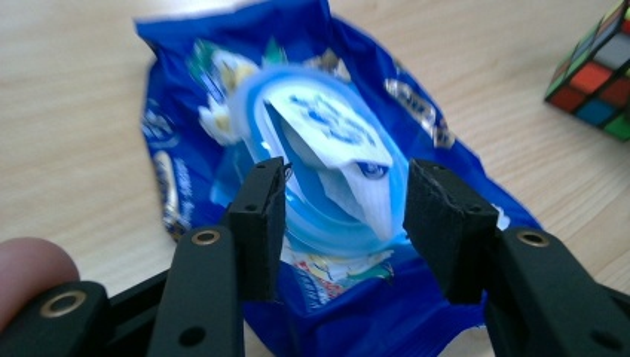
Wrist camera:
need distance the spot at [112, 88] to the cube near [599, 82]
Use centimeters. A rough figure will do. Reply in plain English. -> About 29 centimetres, straight-line.
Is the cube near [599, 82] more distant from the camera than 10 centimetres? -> yes
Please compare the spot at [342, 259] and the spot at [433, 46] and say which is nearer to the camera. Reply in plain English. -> It looks like the spot at [342, 259] is nearer.
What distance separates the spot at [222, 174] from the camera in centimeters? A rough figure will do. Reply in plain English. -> Around 16 centimetres.
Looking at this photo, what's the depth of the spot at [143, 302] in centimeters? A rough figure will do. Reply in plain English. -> It's about 6 centimetres away.
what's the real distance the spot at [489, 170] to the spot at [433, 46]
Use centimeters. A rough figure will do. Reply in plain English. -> 11 centimetres or so.
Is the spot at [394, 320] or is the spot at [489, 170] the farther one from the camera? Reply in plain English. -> Probably the spot at [489, 170].
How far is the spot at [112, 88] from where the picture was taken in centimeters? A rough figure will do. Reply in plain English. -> Roughly 19 centimetres.
